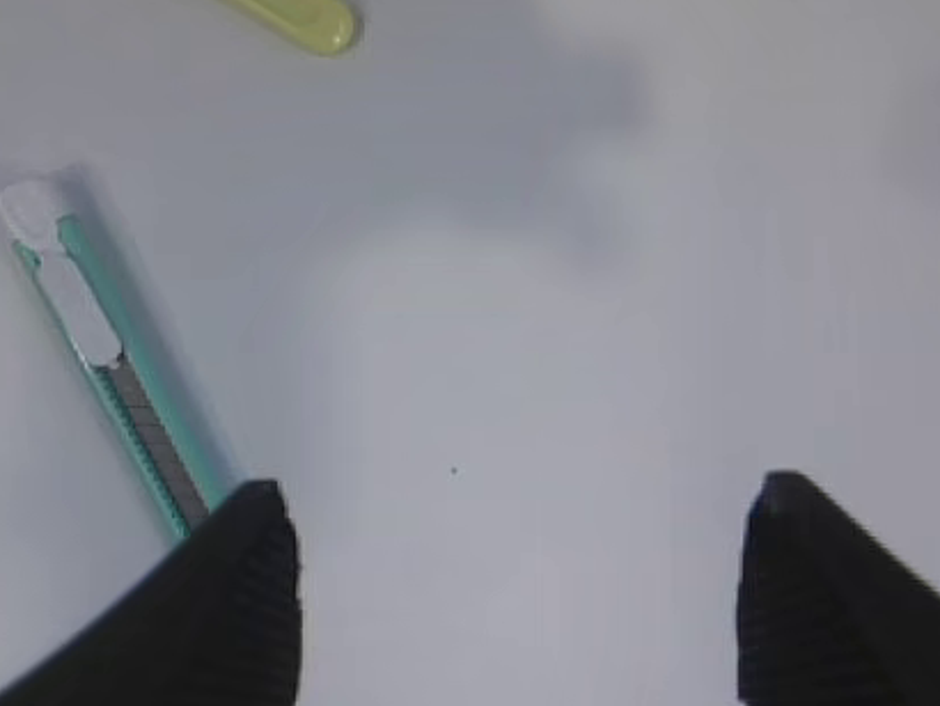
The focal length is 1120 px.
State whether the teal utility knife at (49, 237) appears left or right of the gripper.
left
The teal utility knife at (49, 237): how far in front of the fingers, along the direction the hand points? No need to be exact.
approximately 152 mm
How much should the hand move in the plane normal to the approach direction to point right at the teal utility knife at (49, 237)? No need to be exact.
left: 108 mm, then down: 31 mm
